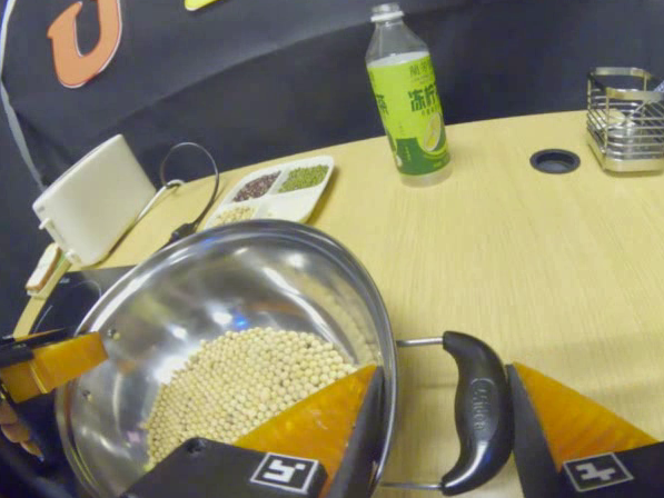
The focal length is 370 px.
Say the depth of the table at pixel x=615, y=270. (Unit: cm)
19.3 cm.

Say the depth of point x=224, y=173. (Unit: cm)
63.0 cm.

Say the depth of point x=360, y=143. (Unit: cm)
52.1 cm.

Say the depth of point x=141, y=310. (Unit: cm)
27.1 cm.

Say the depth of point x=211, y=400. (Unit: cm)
22.9 cm.

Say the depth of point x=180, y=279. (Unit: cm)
27.8 cm.

